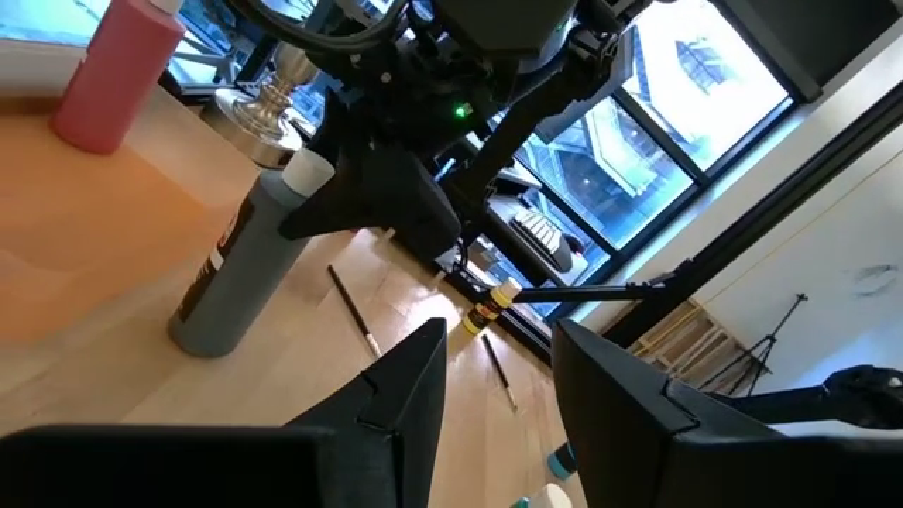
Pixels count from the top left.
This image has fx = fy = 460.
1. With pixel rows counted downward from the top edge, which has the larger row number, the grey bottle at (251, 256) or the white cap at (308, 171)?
The grey bottle
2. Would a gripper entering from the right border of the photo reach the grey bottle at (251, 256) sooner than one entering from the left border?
No
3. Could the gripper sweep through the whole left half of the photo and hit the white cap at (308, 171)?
Yes
